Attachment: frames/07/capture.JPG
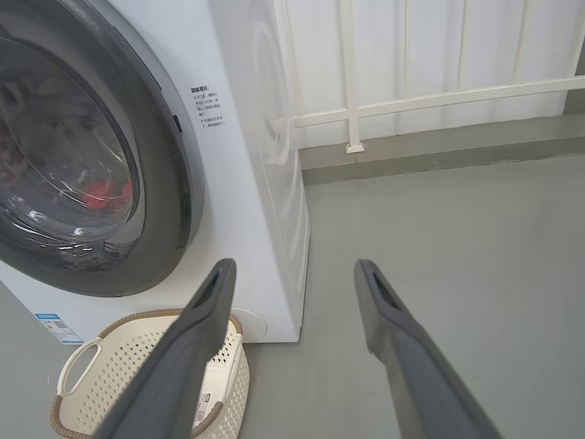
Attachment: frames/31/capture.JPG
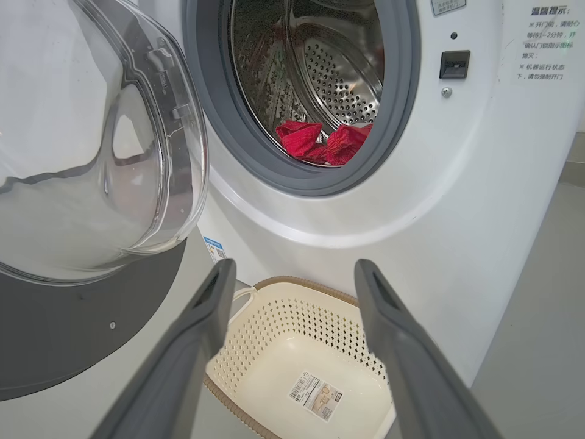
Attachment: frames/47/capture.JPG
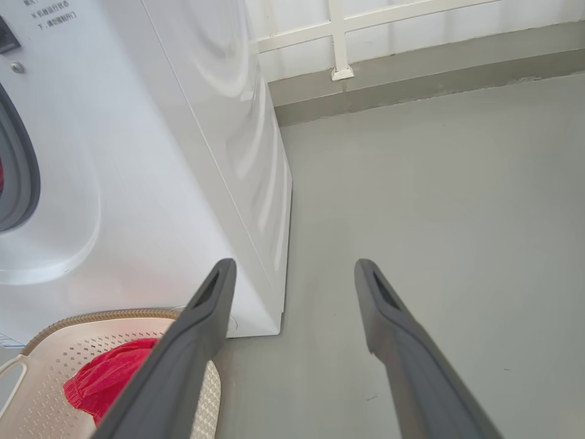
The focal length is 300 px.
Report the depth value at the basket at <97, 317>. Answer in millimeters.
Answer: ~407 mm
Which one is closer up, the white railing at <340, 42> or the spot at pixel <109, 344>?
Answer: The spot at pixel <109, 344>
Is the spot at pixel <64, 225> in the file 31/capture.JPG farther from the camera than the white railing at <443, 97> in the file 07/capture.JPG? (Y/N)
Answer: N
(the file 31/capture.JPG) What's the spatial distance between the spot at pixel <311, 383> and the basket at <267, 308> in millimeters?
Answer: ~149 mm
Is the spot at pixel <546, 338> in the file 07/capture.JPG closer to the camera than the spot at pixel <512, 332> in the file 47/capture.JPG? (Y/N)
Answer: N
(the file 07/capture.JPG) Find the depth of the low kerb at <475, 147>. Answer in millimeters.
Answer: ~1093 mm
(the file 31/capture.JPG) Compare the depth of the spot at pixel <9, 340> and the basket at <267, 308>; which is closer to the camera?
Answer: The spot at pixel <9, 340>
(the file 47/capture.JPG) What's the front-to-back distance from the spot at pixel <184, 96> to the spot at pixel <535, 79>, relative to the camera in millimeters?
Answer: ~632 mm
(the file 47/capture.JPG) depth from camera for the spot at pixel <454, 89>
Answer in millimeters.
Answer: ~938 mm
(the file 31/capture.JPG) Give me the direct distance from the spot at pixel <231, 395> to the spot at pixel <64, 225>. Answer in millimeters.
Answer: ~388 mm
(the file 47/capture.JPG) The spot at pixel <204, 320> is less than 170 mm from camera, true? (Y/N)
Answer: Y
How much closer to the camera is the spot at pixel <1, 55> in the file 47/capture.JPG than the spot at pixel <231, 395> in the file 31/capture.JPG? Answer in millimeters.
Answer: 259 mm
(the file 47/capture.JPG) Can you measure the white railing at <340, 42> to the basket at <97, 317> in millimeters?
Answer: ~1014 mm
